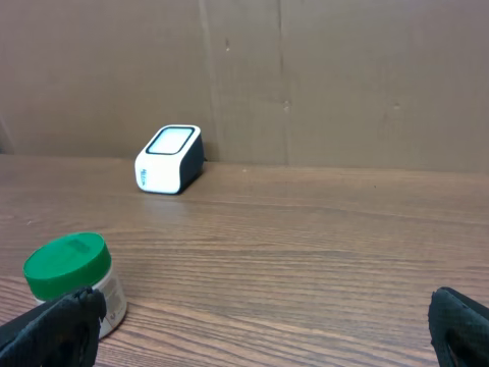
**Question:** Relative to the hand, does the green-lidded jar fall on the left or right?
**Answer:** left

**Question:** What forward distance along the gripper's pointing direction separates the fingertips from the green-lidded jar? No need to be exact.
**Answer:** around 15 cm

